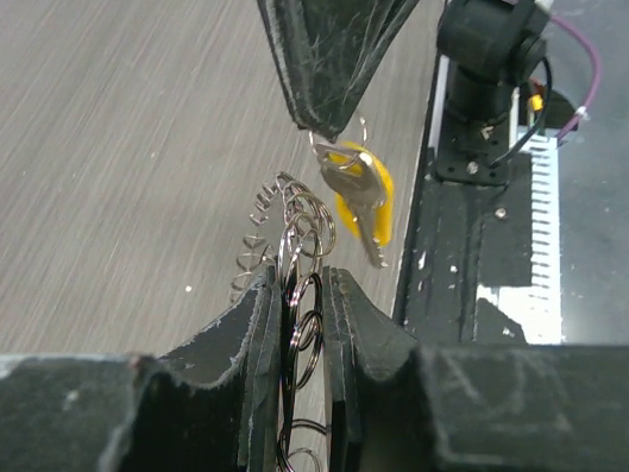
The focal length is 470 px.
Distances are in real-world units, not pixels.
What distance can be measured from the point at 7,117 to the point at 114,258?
0.273 metres

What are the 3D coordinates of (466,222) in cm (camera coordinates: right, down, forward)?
(14.4, -1.2, 44.0)

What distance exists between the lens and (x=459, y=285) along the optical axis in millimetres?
414

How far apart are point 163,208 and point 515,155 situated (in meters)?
0.364

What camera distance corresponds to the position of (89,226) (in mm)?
483

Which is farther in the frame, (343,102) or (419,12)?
(419,12)

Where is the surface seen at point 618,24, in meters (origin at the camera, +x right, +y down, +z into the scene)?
(0.359, -0.250, 0.537)

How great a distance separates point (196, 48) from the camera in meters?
0.595

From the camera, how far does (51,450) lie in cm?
3.1

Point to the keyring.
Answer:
(290,213)

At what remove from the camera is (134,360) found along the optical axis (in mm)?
35

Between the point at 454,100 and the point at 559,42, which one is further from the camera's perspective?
the point at 559,42

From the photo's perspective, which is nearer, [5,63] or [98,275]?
[98,275]

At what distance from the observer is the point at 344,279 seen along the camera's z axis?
4.99 inches

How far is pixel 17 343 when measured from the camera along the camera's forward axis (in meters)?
0.432

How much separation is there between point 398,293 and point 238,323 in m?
0.339

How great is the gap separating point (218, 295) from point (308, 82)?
0.348m

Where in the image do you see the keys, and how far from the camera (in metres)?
(357, 188), 0.137 metres

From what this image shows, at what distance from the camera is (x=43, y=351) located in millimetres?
425
